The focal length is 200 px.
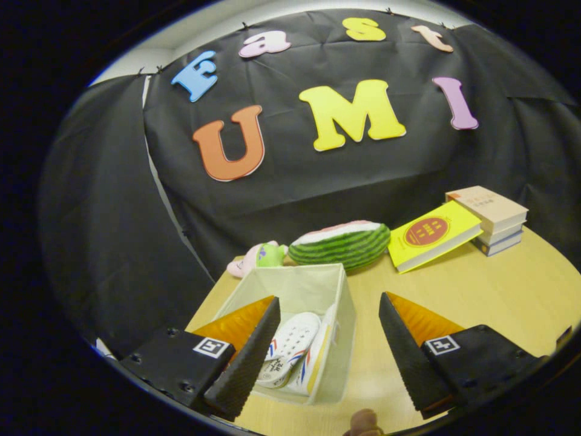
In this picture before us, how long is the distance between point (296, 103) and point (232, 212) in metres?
0.559

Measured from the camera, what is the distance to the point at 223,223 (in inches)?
33.20

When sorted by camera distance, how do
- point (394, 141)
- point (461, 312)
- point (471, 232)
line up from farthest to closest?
1. point (394, 141)
2. point (471, 232)
3. point (461, 312)

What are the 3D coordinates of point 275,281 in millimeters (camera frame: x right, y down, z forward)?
(-34, 144, 369)

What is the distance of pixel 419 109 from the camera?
49.0 cm

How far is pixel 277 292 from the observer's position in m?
0.382

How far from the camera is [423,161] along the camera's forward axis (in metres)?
0.560

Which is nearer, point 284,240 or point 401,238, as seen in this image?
point 401,238

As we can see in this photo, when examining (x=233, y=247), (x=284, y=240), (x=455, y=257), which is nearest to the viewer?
(x=455, y=257)

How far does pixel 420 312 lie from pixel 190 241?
3.501ft

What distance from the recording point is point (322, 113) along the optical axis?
0.594m

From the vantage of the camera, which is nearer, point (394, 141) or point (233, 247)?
point (394, 141)

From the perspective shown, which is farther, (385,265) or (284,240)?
(284,240)

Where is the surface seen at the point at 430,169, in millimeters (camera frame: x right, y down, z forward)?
(505, -214, 561)

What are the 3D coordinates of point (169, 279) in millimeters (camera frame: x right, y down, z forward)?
(-598, 320, 745)

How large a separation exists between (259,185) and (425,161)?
637 millimetres

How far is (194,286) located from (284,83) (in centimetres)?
112.9

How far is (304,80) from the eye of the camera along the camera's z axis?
0.555 m

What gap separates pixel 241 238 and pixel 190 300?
1.575 feet

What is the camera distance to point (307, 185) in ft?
2.291

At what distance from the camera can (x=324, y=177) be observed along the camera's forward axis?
67.3 cm

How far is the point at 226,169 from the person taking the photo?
2.460ft

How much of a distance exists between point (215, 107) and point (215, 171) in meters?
0.334
